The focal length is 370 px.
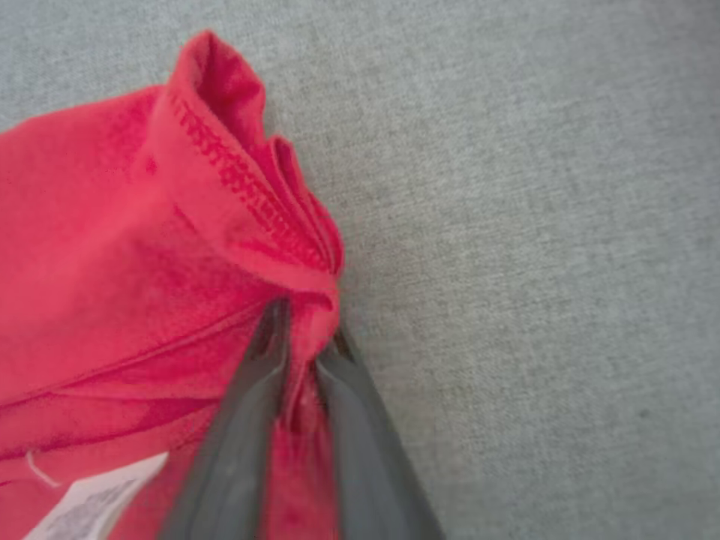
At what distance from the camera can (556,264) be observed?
98 millimetres

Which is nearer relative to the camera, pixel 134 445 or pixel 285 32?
pixel 134 445

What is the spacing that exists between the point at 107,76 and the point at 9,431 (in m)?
0.114

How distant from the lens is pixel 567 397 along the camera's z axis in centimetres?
9.4

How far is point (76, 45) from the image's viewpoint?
0.115 meters

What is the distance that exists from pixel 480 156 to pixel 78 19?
0.460ft

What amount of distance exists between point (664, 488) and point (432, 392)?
6.0 centimetres

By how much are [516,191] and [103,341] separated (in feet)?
0.383

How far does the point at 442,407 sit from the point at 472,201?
2.11 inches

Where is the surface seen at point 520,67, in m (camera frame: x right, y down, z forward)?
(0.043, -0.054, 0.108)

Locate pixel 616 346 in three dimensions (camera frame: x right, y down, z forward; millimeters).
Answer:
(62, 19, 95)

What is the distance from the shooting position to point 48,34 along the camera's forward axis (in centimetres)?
11.8

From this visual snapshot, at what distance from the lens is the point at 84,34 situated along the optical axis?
0.116 metres

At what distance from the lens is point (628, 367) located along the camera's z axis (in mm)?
95

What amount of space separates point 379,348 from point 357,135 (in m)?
0.058

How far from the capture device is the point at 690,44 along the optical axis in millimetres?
109

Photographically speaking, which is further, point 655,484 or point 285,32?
point 285,32

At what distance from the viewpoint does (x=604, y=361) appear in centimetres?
9.5

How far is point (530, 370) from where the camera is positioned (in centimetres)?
9.5

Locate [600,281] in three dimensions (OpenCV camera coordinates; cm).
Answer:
(5.9, 0.3, 9.7)
